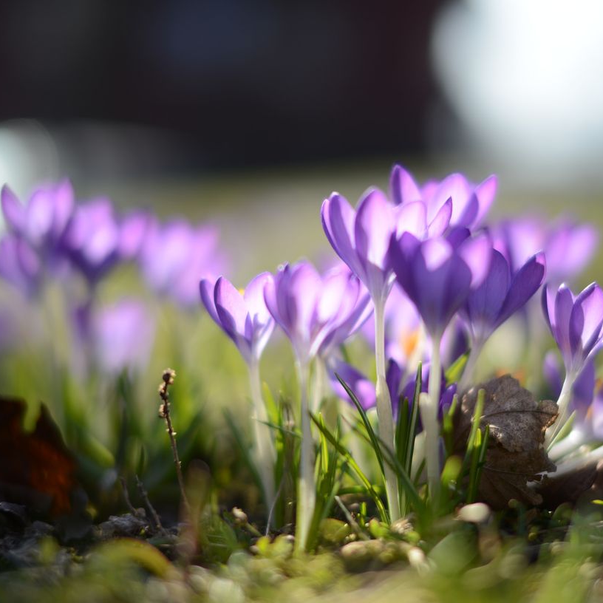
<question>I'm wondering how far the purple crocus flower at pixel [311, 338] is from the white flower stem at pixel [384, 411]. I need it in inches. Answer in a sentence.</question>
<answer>As the crow flies, the white flower stem at pixel [384, 411] to the purple crocus flower at pixel [311, 338] is 1.4 in.</answer>
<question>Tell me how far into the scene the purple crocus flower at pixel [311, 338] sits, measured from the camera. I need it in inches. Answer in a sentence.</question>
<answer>Judging by eye, the purple crocus flower at pixel [311, 338] is 16.7 in from the camera.</answer>
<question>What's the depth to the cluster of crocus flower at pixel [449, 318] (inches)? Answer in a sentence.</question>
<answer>The cluster of crocus flower at pixel [449, 318] is at a depth of 16.0 in.</answer>
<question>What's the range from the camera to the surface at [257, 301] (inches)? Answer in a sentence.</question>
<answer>The distance between the lens and the surface at [257, 301] is 16.8 in.</answer>
